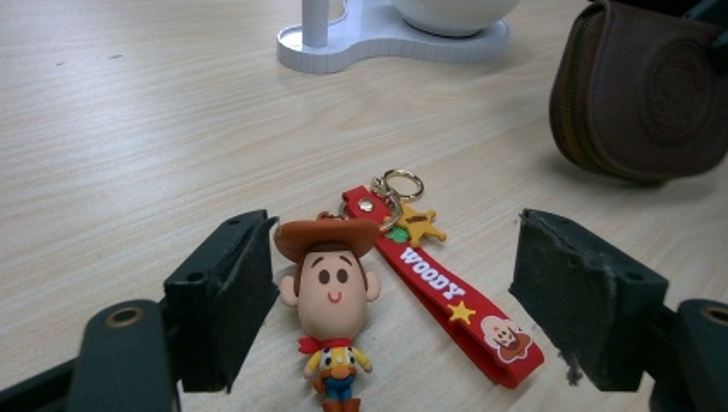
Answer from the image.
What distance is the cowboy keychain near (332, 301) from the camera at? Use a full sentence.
From where the picture was taken, the cowboy keychain near (332, 301) is about 0.124 metres away.
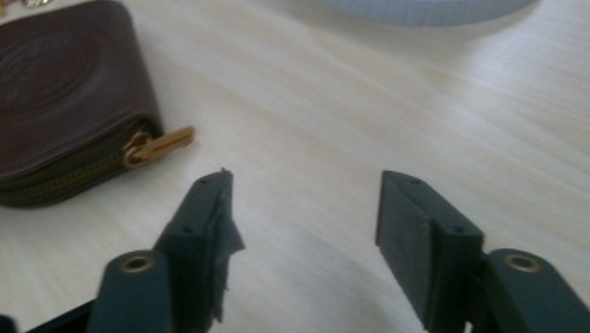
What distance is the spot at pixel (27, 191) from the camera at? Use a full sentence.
From where the picture was taken, the spot at pixel (27, 191) is about 0.134 metres away.
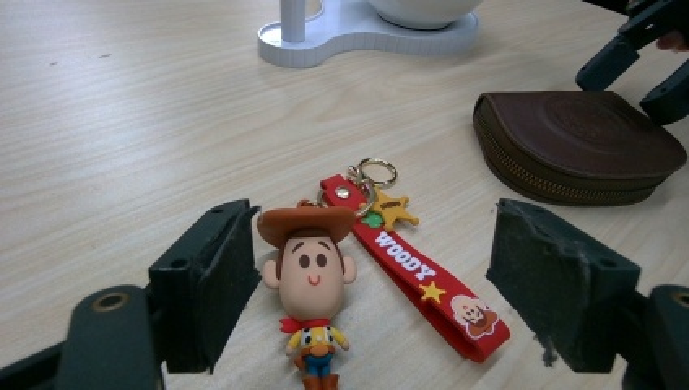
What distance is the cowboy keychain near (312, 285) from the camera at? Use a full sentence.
From where the picture was taken, the cowboy keychain near (312, 285) is about 0.126 metres away.
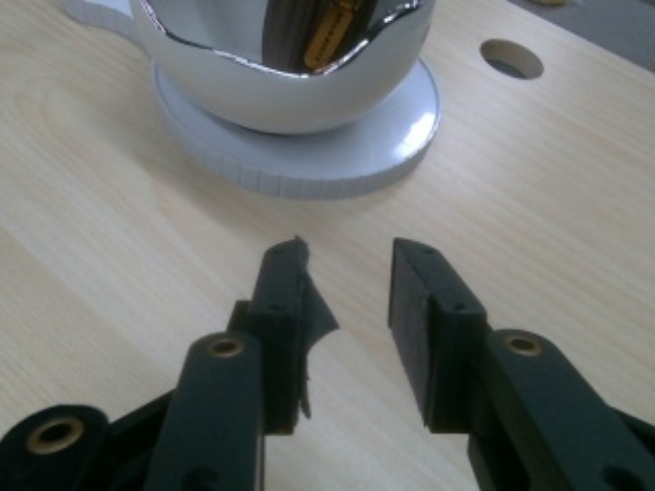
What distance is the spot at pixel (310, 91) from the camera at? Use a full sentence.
From where the picture was taken, the spot at pixel (310, 91) is about 0.177 metres away.
